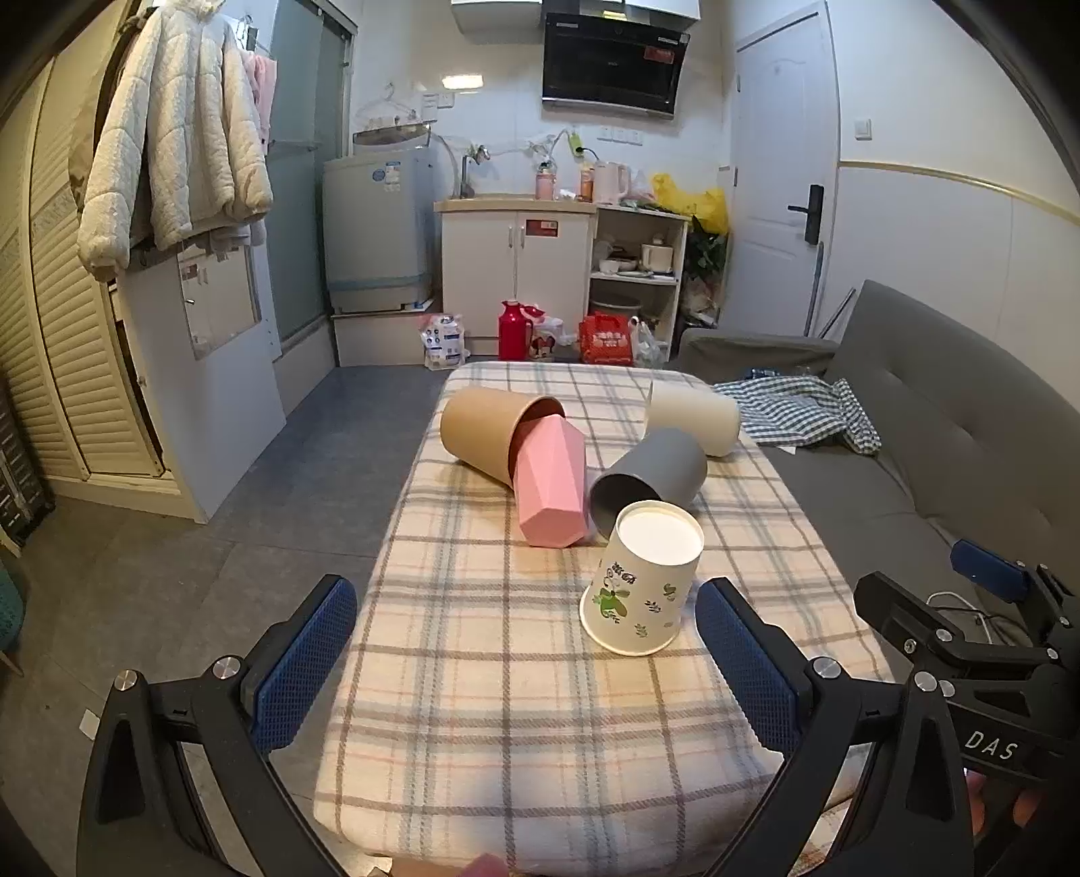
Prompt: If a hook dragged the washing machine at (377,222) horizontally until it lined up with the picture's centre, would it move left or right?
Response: right

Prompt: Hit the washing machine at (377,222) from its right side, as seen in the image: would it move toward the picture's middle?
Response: no

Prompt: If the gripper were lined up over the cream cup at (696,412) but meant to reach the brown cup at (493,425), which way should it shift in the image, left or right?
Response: left

